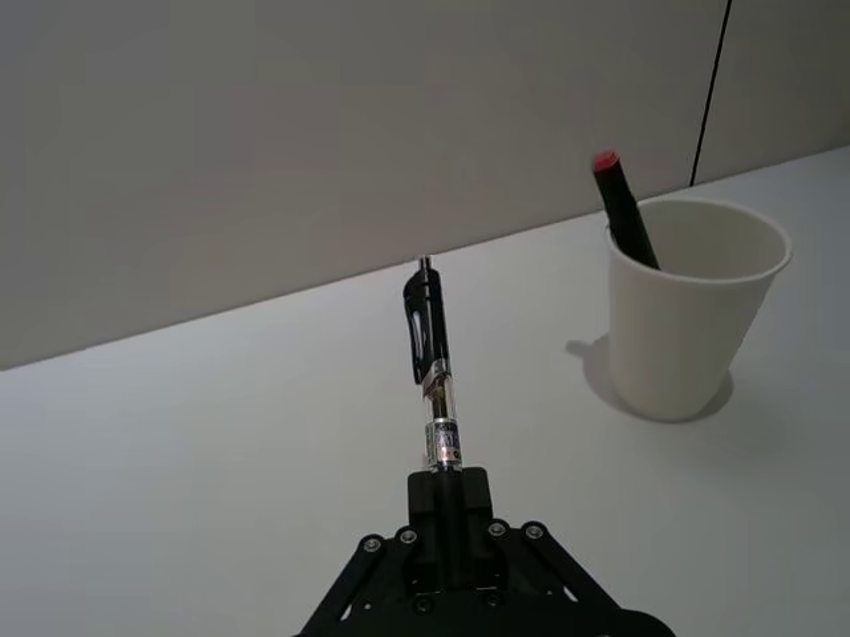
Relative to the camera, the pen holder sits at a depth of 9.7 in.
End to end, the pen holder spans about 4.9 in.
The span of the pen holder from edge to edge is 2.9 in.
